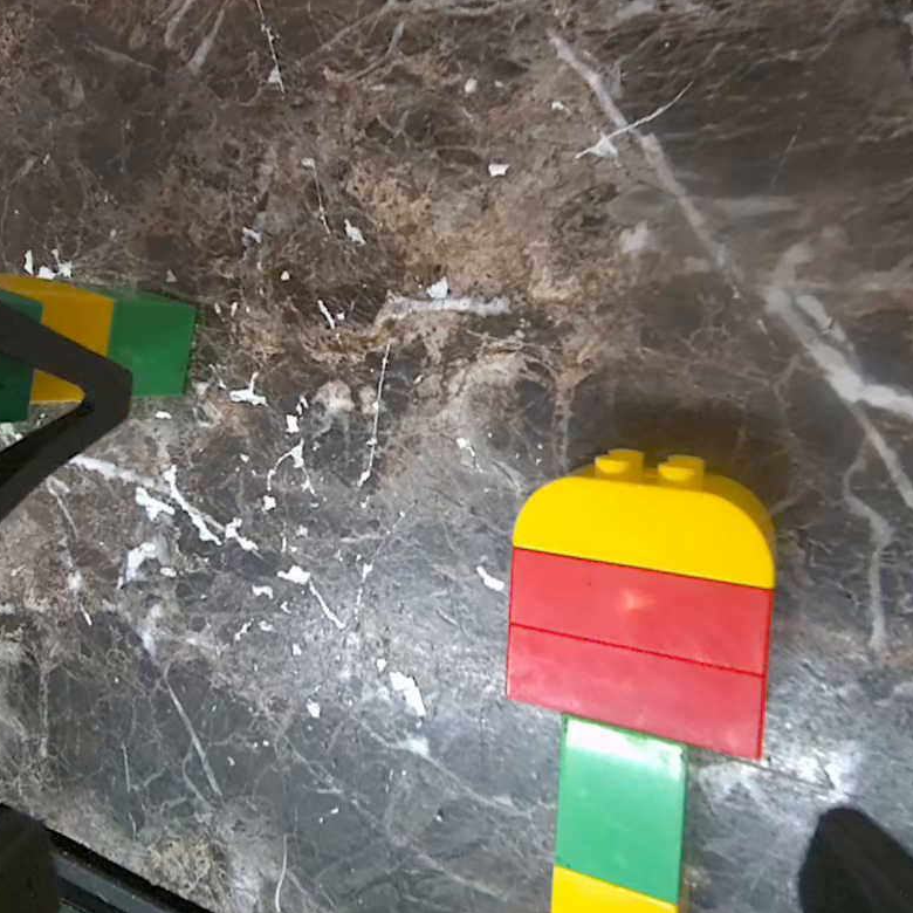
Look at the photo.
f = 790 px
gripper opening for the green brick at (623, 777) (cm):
3.1
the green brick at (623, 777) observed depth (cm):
19.8
